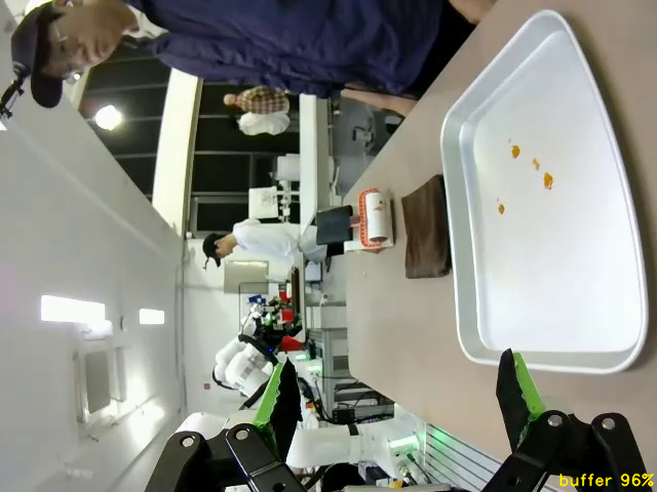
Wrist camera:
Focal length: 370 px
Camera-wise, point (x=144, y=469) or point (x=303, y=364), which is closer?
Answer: Point (x=303, y=364)
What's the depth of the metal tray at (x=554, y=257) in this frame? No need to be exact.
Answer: ~0.3m
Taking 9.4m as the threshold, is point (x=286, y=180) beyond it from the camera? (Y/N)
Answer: N
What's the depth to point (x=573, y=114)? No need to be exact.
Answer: ~0.3m
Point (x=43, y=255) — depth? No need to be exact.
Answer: ~2.0m
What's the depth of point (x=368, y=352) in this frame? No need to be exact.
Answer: ~1.0m
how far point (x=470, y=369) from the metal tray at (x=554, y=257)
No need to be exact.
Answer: ~0.2m
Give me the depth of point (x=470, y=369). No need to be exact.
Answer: ~0.5m
